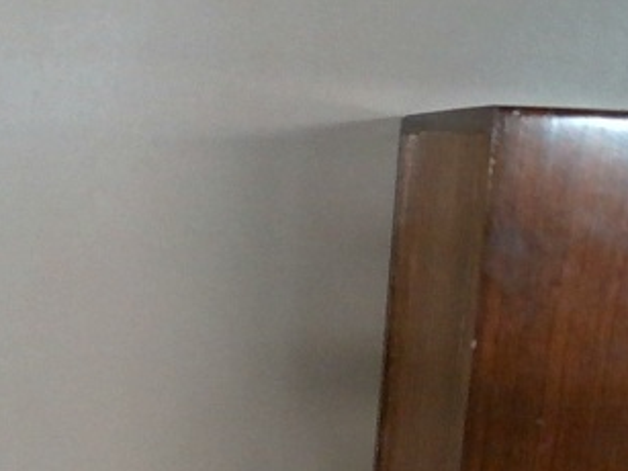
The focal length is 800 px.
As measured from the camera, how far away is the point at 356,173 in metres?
0.594

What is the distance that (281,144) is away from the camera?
0.586 metres

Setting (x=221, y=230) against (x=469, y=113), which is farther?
(x=221, y=230)

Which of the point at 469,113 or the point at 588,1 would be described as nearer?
the point at 469,113

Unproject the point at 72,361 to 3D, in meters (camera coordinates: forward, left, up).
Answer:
(0.589, 0.186, -0.097)

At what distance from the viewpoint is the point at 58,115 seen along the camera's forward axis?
0.567m

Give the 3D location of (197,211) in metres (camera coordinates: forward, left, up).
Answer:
(0.585, 0.087, 0.017)

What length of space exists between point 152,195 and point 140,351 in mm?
119

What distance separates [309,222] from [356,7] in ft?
0.511

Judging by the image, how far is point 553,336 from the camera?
0.397m

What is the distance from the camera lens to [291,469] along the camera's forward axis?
616mm

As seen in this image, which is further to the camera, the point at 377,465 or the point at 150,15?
the point at 377,465

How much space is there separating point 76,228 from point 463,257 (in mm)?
298

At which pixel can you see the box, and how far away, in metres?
(618, 402), 0.404 metres

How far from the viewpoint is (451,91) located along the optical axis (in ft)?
1.949

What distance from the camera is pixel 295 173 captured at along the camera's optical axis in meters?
0.589

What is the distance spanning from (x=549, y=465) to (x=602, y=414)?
1.42 inches

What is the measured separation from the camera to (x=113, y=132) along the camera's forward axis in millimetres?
572
